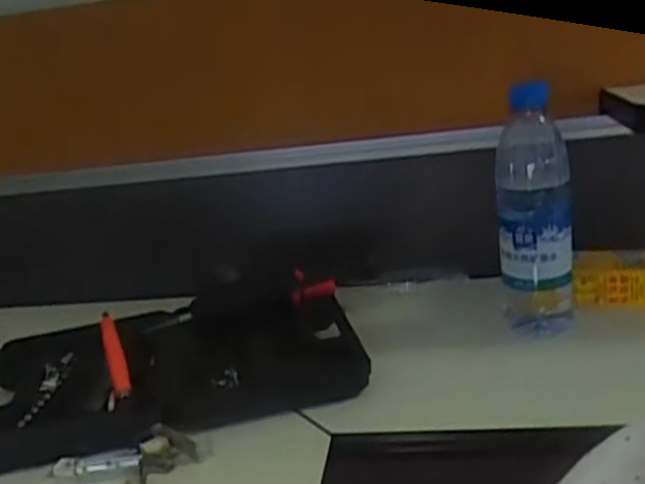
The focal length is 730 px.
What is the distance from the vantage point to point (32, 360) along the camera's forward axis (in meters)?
0.715

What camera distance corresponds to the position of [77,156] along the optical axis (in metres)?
0.928

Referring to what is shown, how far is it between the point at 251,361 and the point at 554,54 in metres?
0.384

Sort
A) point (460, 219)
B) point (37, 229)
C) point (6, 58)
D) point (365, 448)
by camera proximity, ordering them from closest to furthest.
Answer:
1. point (365, 448)
2. point (6, 58)
3. point (460, 219)
4. point (37, 229)

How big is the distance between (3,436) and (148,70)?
1.033 feet

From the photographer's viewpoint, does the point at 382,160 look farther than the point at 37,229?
No

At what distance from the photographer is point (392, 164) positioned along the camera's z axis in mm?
774

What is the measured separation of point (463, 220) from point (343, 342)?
22.6 cm

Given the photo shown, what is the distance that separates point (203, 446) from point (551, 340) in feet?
1.060

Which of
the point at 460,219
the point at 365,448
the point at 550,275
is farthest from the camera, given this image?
the point at 460,219

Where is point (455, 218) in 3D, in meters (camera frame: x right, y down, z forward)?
(0.143, -0.025, 0.788)

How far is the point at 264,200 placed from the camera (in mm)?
778

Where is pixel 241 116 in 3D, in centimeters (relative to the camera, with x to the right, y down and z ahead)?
(-7.1, -11.0, 64.1)

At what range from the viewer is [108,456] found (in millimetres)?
565

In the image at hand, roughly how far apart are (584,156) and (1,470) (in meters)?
0.593

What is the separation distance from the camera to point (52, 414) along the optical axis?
58.9 cm

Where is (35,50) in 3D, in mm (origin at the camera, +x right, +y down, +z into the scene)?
(-257, -172, 652)

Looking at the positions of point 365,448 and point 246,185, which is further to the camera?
point 246,185

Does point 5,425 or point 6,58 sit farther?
point 6,58

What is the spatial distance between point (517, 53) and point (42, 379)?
51.6 cm

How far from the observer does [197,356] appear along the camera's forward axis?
0.662 m

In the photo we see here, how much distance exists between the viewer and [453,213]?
31.00 inches

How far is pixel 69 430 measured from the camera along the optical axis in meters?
0.577
